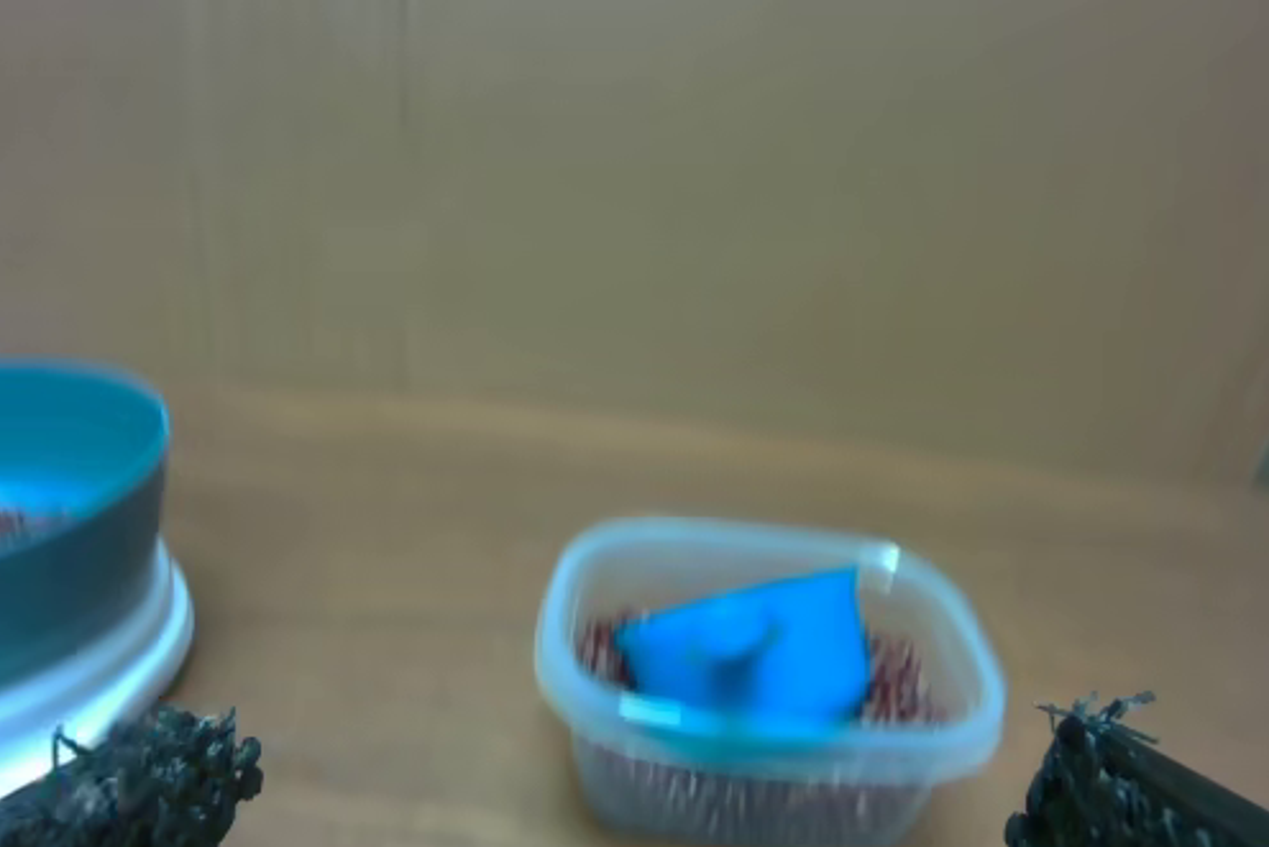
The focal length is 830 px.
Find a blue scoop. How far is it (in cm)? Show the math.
Pixel: (756, 651)
Edge pixels: (638, 683), (864, 640)
Size in pixels = sqrt((864 - 638)^2 + (683 - 640)^2) = 230 px
True size ≈ 7.8 cm
Distance from the camera = focal length * true size / size in pixels = 830 * 7.8 / 230 = 28.1 cm
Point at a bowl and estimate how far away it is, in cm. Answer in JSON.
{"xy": [31, 436], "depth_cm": 36.1}
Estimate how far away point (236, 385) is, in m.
0.609
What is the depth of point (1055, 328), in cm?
60.5
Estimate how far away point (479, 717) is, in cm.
34.0
